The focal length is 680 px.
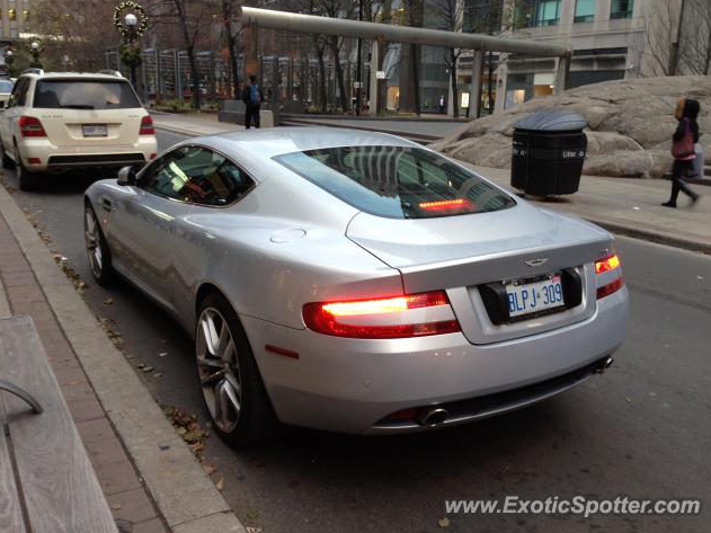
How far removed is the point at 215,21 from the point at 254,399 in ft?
143

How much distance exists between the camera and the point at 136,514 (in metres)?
2.69

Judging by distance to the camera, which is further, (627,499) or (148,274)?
(148,274)

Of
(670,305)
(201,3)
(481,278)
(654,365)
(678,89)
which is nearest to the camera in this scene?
(481,278)

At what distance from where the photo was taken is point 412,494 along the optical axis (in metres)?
2.96

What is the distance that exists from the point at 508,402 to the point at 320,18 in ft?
90.2

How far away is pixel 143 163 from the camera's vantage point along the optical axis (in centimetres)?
1093

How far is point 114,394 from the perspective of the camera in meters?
3.73

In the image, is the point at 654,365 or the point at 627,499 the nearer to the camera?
the point at 627,499

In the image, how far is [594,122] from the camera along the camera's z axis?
1546cm

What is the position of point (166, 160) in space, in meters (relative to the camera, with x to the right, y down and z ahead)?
(-1.31, -0.73, 4.68)

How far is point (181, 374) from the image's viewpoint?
421 centimetres

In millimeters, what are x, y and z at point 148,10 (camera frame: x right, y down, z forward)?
(-13355, -16476, 43694)

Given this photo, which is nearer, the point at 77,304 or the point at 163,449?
the point at 163,449

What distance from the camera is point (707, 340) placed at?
16.3 feet

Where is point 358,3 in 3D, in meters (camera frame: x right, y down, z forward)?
(0.20, -15.85, 40.96)

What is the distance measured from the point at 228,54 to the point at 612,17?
2885 centimetres

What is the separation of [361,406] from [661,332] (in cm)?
334

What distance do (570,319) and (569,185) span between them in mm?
8340

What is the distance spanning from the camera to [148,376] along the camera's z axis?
13.7ft

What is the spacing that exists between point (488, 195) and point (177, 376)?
2.17 m

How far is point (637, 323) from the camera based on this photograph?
530 centimetres

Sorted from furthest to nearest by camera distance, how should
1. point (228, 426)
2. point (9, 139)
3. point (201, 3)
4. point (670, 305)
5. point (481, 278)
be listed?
1. point (201, 3)
2. point (9, 139)
3. point (670, 305)
4. point (228, 426)
5. point (481, 278)
